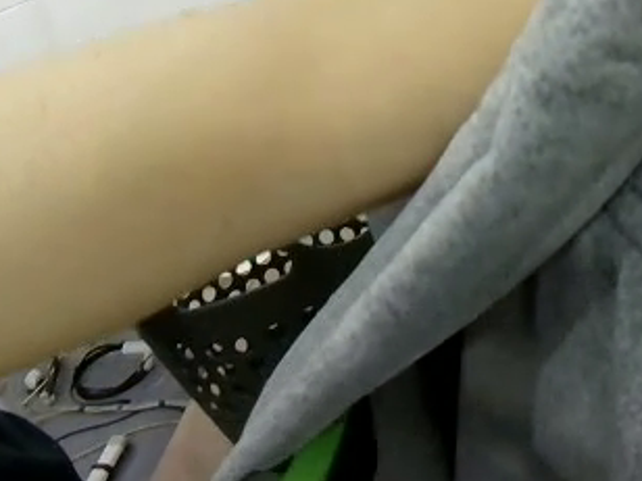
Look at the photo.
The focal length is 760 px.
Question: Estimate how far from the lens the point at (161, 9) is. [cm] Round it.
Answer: 182cm

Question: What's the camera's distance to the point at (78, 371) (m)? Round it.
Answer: 2.30m

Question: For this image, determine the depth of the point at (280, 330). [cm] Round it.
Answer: 49cm

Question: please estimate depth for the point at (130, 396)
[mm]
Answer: 2153mm

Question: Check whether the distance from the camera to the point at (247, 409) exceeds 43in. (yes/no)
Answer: no

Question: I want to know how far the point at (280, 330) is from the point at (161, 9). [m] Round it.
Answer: 1.52m

